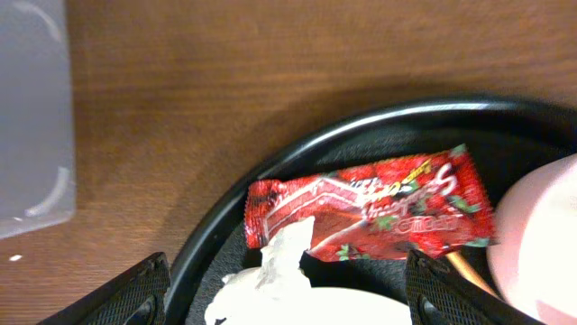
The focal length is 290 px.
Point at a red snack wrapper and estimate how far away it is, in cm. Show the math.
Pixel: (398, 204)
Endpoints: (246, 237), (485, 194)
Apparent size = sqrt((485 - 246)**2 + (237 - 194)**2) = 243 px
True size ~ 13.1 cm
Distance from the camera = focal length * true size / apparent size = 290 * 13.1 / 243 = 15.6 cm
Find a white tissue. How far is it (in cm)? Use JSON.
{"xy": [259, 299], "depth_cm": 15.2}
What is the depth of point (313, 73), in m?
0.190
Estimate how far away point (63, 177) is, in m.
0.198
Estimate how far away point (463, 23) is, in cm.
18.4
